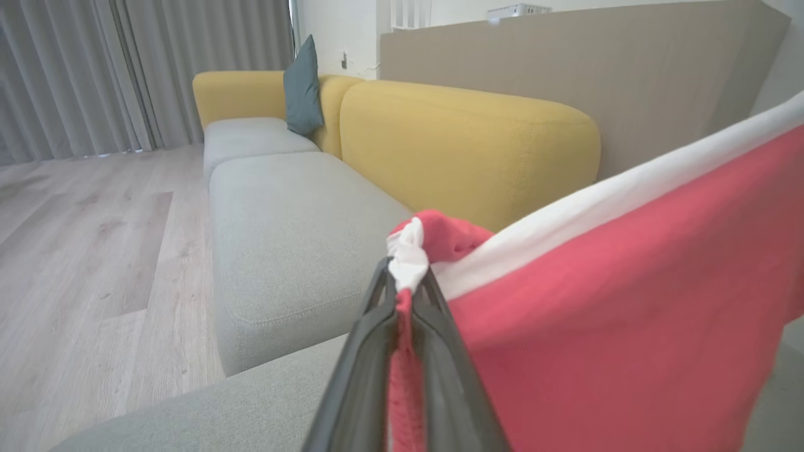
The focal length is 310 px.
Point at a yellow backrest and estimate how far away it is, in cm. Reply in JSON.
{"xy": [475, 154], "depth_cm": 73.0}
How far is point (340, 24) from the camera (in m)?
2.017
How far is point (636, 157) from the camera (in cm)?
70.8
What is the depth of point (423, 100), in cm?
94.5
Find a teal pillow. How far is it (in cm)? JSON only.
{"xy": [303, 104], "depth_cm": 167.2}
